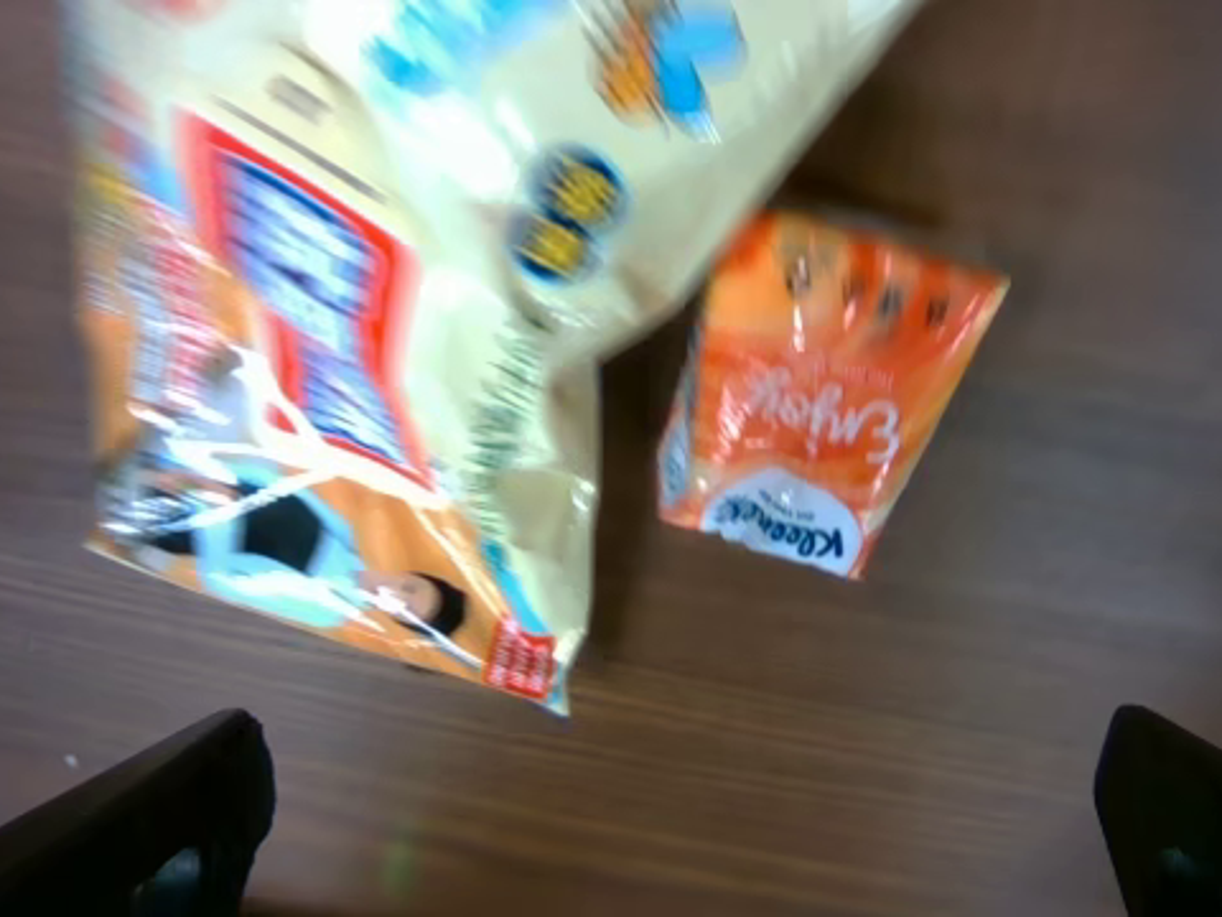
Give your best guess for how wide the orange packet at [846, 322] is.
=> 0.049 meters.
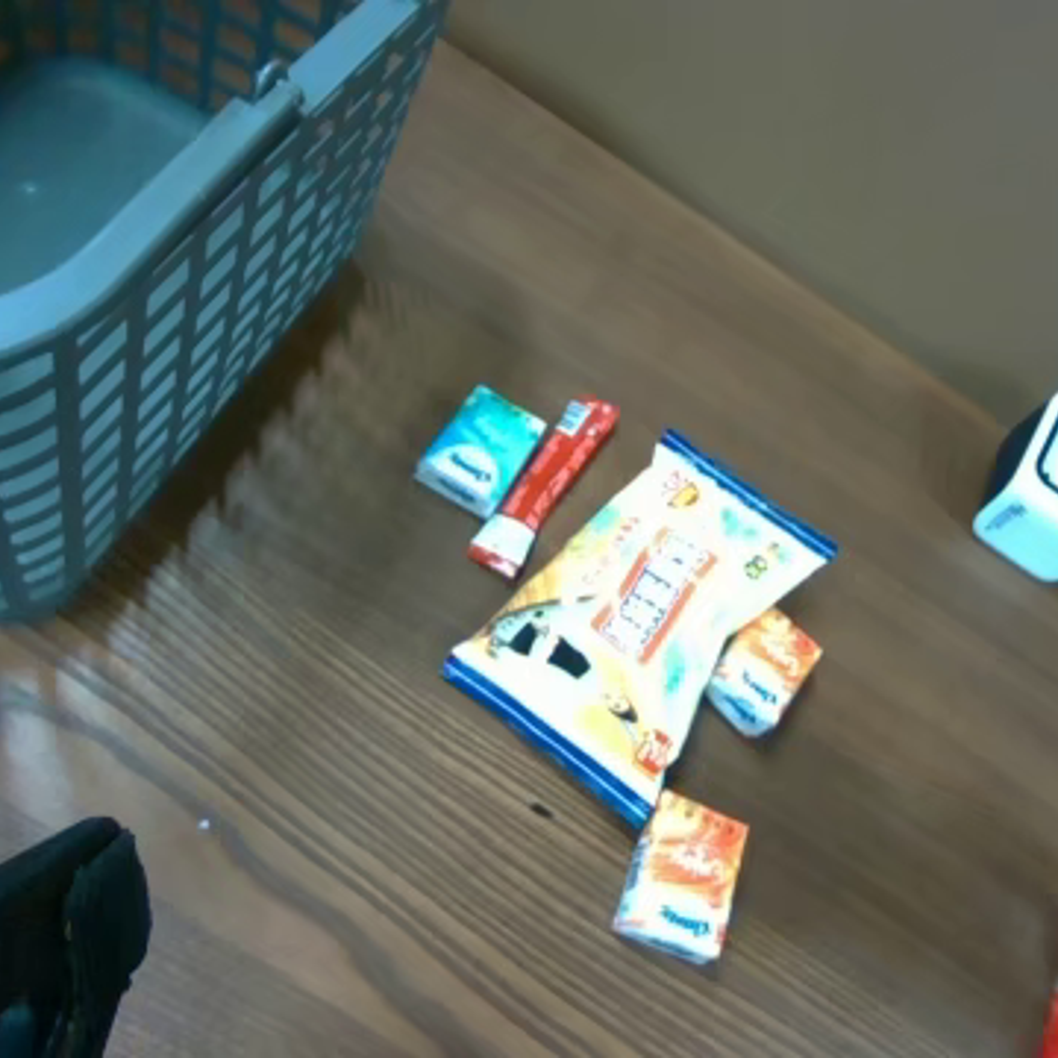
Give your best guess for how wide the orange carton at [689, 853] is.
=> 0.056 meters.
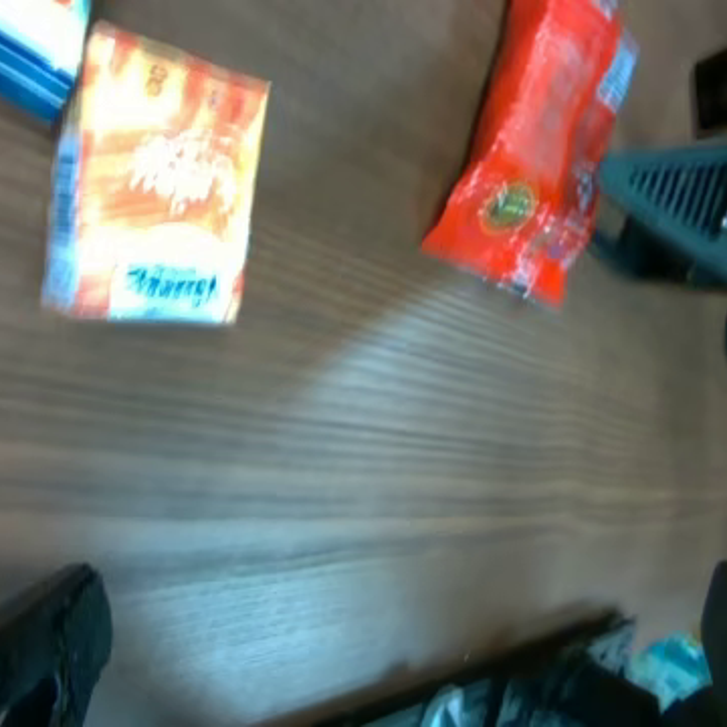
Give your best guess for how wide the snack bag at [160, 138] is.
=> 0.053 meters.
